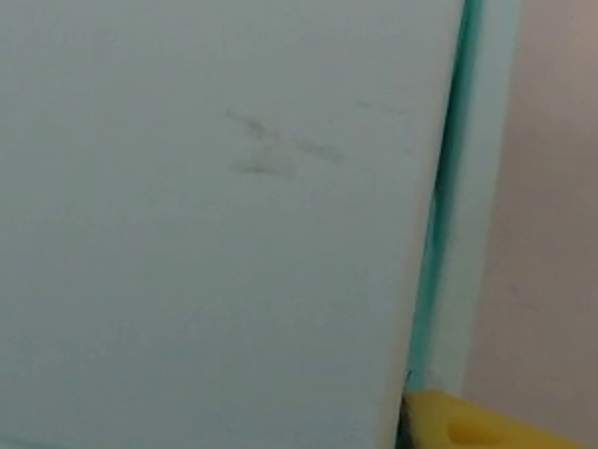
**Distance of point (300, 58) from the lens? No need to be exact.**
96 mm.

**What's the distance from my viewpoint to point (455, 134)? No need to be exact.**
106 mm.

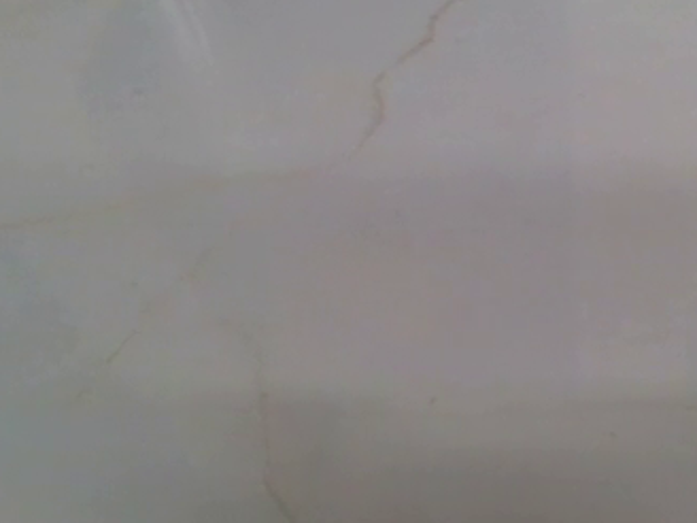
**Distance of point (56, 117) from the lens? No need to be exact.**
308 mm.

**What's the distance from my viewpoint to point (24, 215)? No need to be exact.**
280 mm.

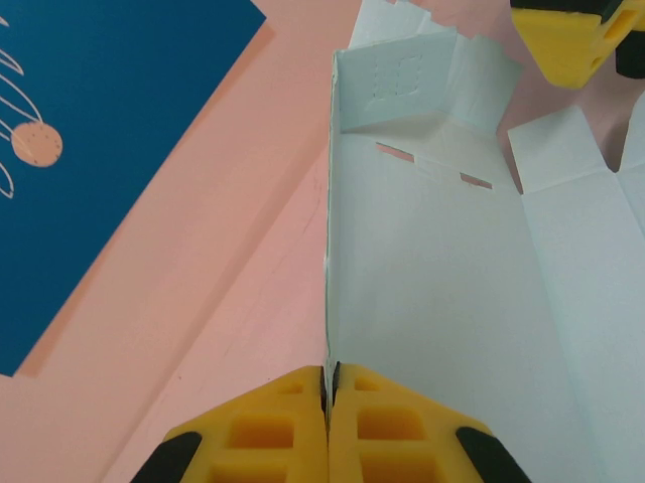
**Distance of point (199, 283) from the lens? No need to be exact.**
417 mm.

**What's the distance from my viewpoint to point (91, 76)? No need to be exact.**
335 mm.

